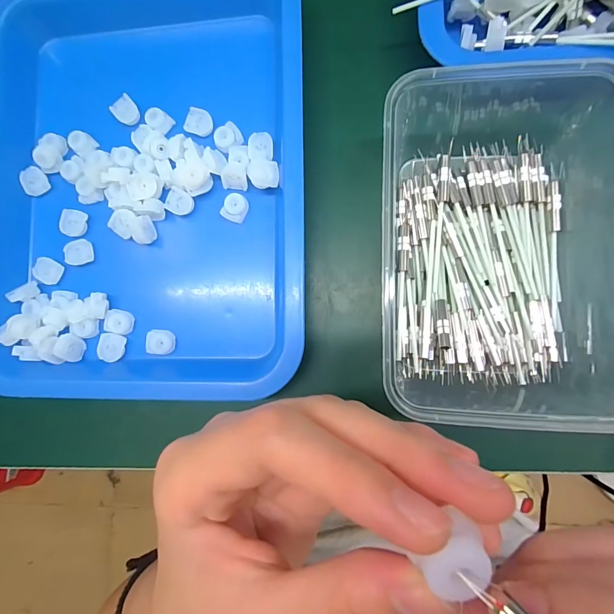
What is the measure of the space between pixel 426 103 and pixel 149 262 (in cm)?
21.4

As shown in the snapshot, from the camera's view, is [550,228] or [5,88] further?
[5,88]

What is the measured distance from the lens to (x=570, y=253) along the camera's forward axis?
0.672 feet

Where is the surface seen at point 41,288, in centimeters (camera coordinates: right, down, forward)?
(-19.1, -1.4, 24.8)

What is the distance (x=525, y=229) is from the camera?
210 mm

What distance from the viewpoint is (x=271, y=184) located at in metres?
0.227

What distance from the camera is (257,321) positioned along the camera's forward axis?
23.7 centimetres

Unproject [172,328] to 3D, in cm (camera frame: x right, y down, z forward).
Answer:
(-9.3, 1.5, 24.3)

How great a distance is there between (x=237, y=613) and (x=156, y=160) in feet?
0.802

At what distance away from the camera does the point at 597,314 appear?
0.662 feet

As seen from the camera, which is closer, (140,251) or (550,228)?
(550,228)

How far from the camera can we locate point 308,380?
9.25 inches

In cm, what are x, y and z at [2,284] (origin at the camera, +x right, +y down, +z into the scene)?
(-20.9, -1.6, 23.7)

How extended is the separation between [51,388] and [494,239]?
0.973ft

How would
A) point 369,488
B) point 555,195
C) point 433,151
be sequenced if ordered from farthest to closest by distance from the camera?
point 433,151 > point 555,195 > point 369,488

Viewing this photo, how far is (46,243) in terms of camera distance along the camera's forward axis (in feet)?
0.859

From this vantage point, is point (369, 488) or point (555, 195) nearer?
point (369, 488)

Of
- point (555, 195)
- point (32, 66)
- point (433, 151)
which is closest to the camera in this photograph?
point (555, 195)

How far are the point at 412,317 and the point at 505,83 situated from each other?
0.543 feet

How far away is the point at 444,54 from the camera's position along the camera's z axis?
0.205m

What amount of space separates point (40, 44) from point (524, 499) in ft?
1.865

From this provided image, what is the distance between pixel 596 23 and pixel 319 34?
37.5 cm

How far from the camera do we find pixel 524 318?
8.01 inches
